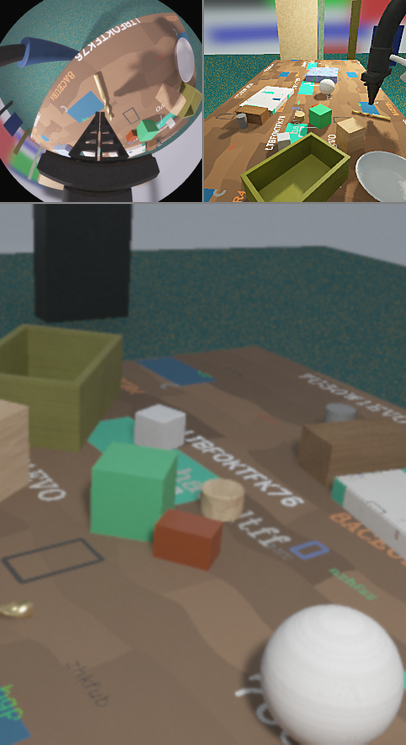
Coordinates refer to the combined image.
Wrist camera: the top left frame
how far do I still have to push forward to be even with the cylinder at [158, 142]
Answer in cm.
1.5 cm.
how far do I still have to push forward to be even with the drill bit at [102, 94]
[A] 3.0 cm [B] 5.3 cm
A
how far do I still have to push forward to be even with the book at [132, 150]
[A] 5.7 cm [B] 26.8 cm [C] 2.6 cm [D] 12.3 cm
C
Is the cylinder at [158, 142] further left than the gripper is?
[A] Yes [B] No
B
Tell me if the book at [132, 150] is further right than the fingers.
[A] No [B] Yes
B
